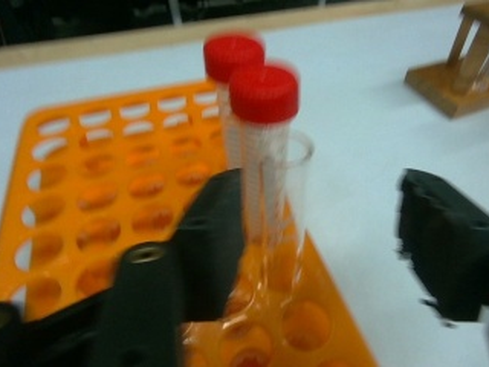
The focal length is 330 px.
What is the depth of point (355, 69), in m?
0.345
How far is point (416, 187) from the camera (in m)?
0.091
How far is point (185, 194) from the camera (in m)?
0.160
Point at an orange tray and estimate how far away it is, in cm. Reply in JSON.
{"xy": [119, 156], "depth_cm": 17.6}
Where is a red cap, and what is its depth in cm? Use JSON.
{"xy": [234, 49], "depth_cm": 10.9}
